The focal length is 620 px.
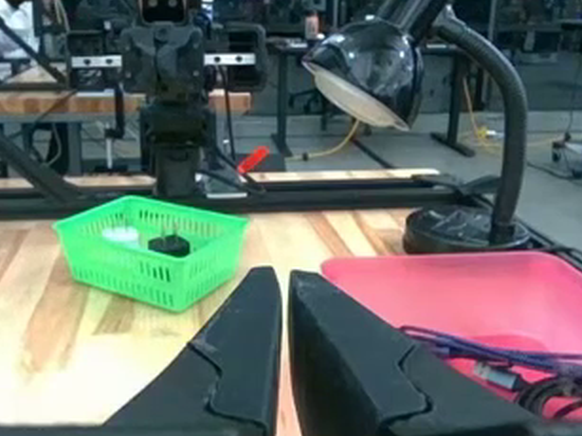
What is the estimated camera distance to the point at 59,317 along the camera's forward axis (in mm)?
510

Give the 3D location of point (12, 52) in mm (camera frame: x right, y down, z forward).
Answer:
(-969, -577, 2049)

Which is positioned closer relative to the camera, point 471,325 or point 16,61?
point 471,325

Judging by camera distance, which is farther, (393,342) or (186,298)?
(186,298)

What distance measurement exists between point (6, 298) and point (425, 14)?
1.547 feet

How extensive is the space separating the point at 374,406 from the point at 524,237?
24.87 inches

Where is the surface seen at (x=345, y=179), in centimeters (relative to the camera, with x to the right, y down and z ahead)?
(7.5, -5.6, 88.3)

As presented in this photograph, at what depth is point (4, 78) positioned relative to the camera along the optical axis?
1.898 meters

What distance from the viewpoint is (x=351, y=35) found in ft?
2.016

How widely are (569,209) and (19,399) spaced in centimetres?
367.0

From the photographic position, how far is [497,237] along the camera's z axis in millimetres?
647

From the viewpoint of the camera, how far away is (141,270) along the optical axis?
0.531m

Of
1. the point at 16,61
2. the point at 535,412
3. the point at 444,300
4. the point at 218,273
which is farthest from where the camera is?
the point at 16,61

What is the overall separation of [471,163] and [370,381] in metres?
3.981

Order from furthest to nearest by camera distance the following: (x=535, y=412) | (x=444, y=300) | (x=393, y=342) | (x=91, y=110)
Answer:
(x=91, y=110), (x=444, y=300), (x=535, y=412), (x=393, y=342)

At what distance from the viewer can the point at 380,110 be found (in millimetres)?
603

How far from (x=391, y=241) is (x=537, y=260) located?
0.221m

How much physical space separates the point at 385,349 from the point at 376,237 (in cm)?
64.2

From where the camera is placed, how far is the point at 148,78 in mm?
591

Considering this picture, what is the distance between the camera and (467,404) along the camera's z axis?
0.064 m

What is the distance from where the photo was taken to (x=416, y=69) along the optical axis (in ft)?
1.993

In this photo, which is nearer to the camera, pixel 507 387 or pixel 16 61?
pixel 507 387

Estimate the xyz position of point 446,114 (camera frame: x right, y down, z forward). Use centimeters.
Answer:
(116.8, -78.9, 478.6)
